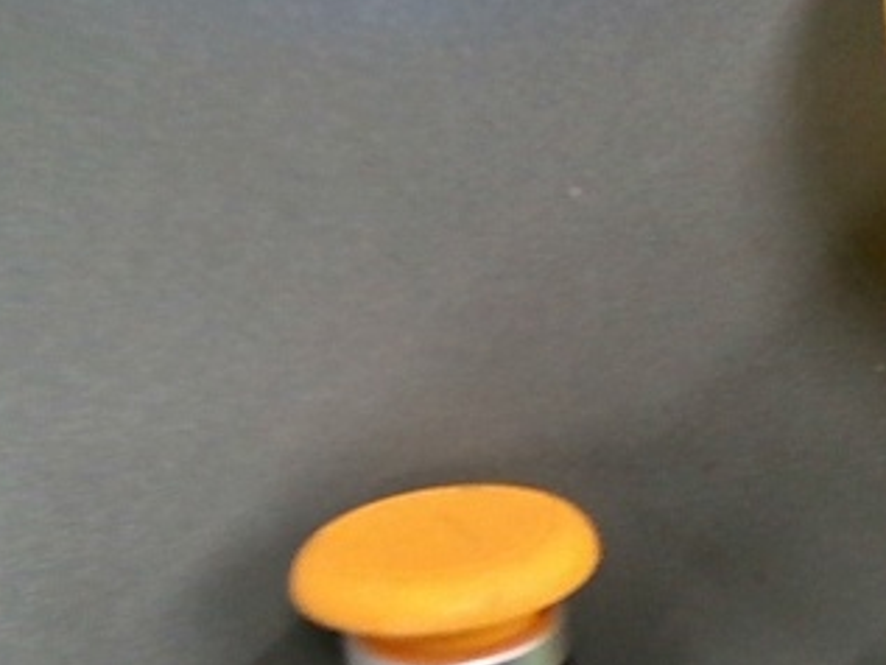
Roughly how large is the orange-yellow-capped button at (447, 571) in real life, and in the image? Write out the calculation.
Actual size: about 3.9 cm
Edge pixels: (291, 587), (597, 557)
Size in pixels = sqrt((597 - 291)^2 + (587 - 557)^2) = 307 px
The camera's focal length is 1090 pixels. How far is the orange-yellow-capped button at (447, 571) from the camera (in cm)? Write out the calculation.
Depth = focal length * actual size / size in pixels = 1090 * 3.9 / 307 = 13.8 cm
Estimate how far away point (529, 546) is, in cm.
13.4
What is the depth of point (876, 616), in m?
0.163
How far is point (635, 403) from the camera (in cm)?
15.5
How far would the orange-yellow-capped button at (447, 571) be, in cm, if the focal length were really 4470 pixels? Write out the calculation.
Depth = focal length * actual size / size in pixels = 4470 * 3.9 / 307 = 56.8 cm
